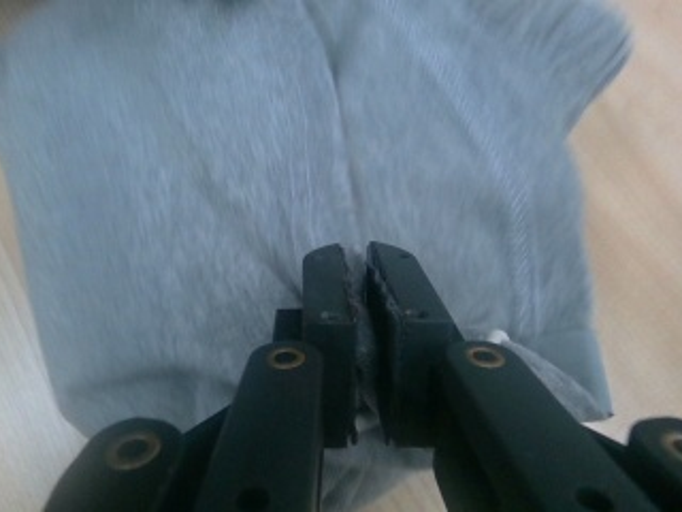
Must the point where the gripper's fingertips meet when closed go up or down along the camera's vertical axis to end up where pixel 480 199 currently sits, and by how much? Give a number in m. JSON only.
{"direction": "up", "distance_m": 0.027}

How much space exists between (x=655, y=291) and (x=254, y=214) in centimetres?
14.7

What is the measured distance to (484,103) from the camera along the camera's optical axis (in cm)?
18.1

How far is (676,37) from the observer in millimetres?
209

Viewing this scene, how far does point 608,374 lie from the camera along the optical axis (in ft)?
0.537

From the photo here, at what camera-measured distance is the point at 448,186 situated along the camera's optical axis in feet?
0.561

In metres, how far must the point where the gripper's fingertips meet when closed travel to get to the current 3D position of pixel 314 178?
0.061

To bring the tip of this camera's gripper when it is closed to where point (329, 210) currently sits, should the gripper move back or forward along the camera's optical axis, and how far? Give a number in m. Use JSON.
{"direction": "forward", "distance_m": 0.046}

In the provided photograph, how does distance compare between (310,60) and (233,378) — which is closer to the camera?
(233,378)

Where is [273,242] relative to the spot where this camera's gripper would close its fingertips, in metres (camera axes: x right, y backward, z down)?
(-0.025, -0.040, -0.011)

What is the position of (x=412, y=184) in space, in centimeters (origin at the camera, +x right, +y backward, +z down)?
(2.6, -16.9, -2.6)

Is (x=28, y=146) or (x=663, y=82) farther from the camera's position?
(x=663, y=82)

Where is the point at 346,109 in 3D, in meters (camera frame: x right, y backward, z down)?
(0.002, -0.171, -0.054)

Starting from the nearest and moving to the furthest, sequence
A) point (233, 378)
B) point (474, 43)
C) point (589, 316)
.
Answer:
point (233, 378), point (589, 316), point (474, 43)

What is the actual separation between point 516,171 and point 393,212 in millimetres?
51

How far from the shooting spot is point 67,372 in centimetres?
16.0

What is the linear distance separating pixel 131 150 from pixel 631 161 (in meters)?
0.195

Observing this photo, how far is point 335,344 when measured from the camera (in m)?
0.079

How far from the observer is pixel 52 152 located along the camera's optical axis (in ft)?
0.568

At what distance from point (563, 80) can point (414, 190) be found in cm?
8.3

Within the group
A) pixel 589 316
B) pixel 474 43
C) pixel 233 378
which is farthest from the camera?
pixel 474 43

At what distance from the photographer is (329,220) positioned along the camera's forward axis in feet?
0.514

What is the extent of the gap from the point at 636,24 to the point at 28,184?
0.265 meters

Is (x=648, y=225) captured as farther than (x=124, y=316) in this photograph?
Yes

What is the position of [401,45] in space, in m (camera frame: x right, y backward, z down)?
(0.023, -0.180, -0.081)

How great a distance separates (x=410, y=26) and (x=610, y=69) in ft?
0.277

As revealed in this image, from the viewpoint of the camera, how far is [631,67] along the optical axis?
20.4cm
